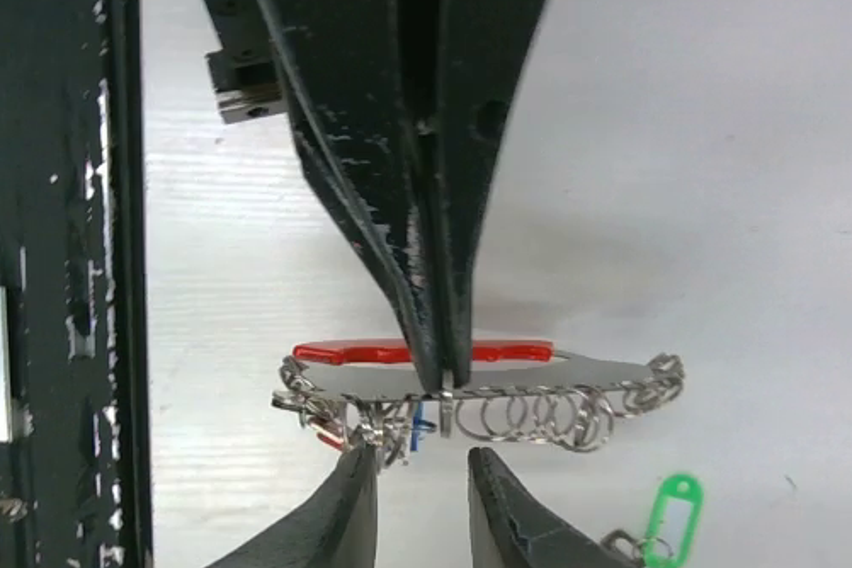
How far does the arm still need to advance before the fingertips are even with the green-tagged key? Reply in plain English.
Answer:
Around 75 millimetres to go.
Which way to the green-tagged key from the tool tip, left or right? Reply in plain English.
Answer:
Right.
